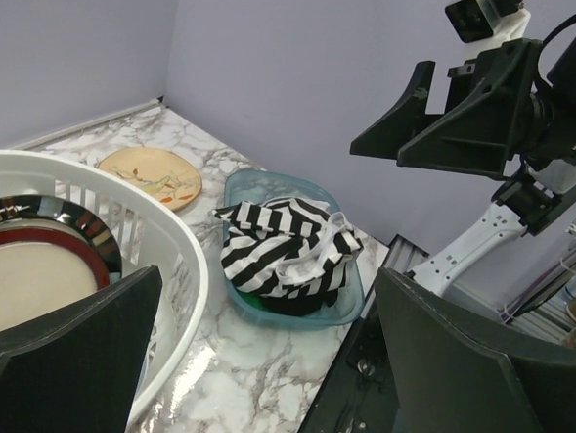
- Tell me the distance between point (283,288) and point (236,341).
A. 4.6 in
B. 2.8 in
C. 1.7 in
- A
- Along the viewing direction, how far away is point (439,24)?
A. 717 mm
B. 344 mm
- A
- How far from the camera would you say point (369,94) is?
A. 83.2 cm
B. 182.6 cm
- A
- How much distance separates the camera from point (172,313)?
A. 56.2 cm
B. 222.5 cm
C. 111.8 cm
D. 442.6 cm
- A
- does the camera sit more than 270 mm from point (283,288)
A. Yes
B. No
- A
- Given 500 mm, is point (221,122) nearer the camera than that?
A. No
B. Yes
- A
